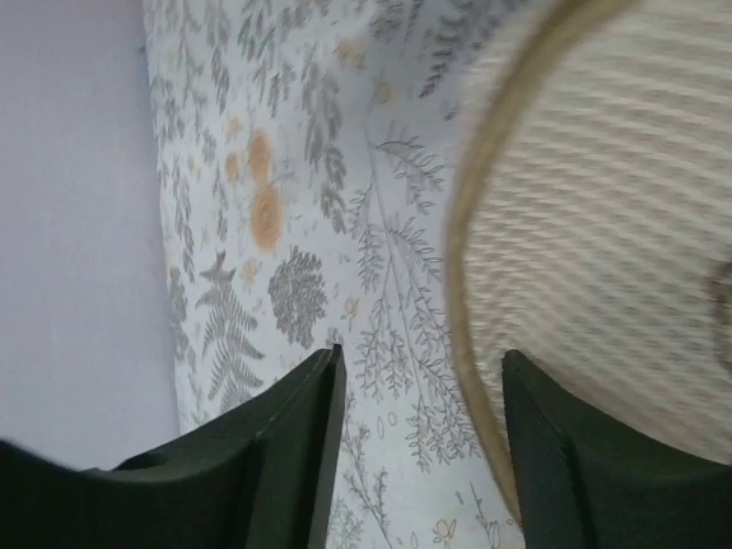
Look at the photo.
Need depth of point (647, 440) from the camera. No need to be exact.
0.08 metres.
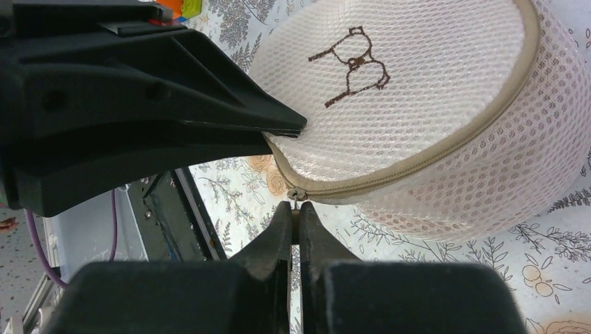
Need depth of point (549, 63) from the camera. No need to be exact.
0.13 metres.
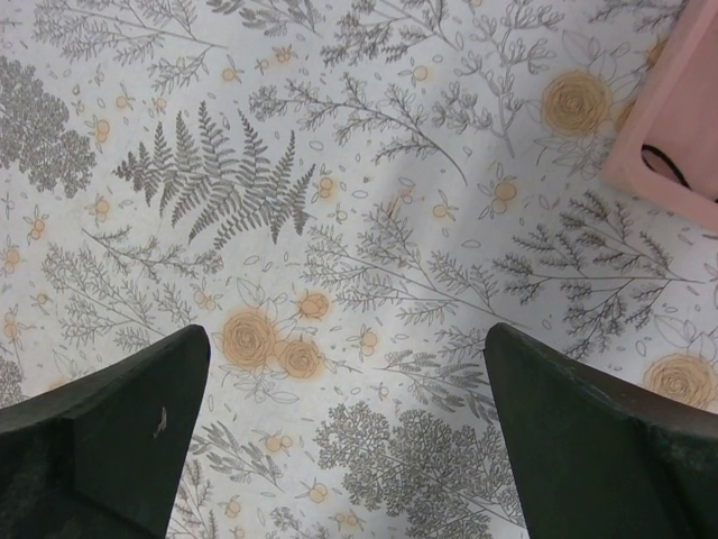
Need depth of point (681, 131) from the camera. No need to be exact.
0.29 metres.
